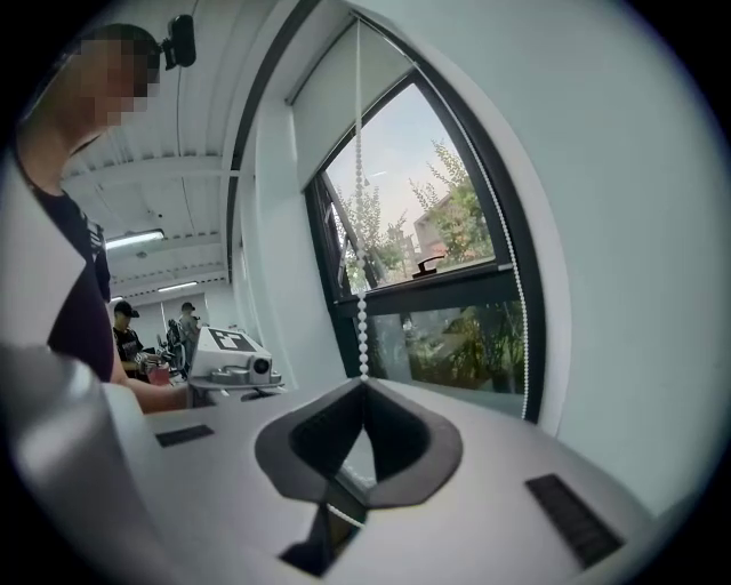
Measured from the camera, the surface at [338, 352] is 81.6 centimeters away.
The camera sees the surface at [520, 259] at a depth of 26.3 centimeters.
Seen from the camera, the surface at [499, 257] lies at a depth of 31.7 centimeters.
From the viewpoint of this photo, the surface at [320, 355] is 75.4 centimeters away.
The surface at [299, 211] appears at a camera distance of 76.9 centimeters.
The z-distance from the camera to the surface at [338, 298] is 80.9 centimeters.
